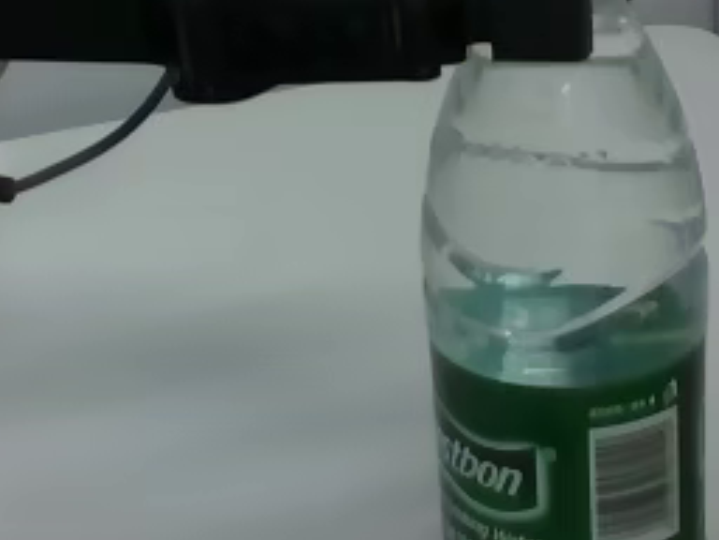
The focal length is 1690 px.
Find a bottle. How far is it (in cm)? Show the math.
Pixel: (565, 203)
Opposite edges: (425, 281), (706, 281)
Apparent size = 706 − 425 = 281 px
Real size ≈ 5.8 cm
Depth = focal length × real size ÷ apparent size = 1690 × 5.8 ÷ 281 = 34.9 cm
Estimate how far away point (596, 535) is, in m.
0.36
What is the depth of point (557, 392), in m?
0.35
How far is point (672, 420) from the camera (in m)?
0.36
